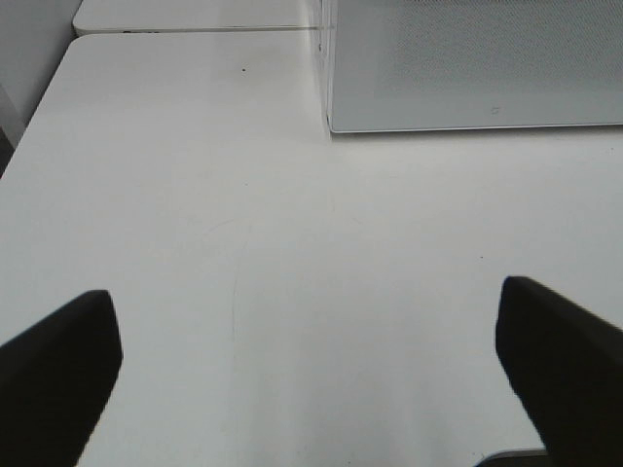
Where along the depth axis is the spot at (532, 25), counting from the camera in m? Answer in JSON.
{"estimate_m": 0.445}
If you measured straight from the spot at (201, 89) to the spot at (392, 254) with a ruler, what would you get in m? Answer in JSON.
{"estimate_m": 0.336}
Find the distance between the spot at (392, 254) and the camera. (in m) Answer in JSON.
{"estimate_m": 0.439}
If you measured from the camera, would the spot at (410, 228) or the spot at (348, 332) be closer? Answer in JSON.
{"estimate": "spot at (348, 332)"}
For this image, determine the depth of the spot at (583, 436). (in m) Answer in JSON.
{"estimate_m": 0.090}
